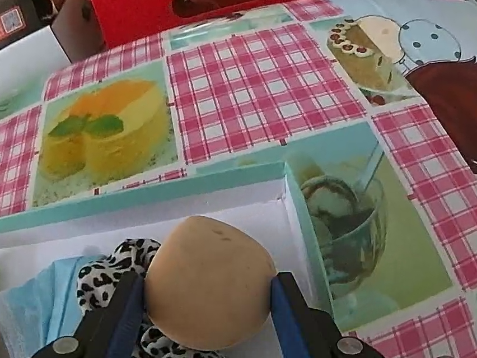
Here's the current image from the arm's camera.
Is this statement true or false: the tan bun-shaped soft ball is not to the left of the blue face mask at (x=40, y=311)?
True
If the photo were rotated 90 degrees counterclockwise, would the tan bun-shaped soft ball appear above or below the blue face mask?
Above
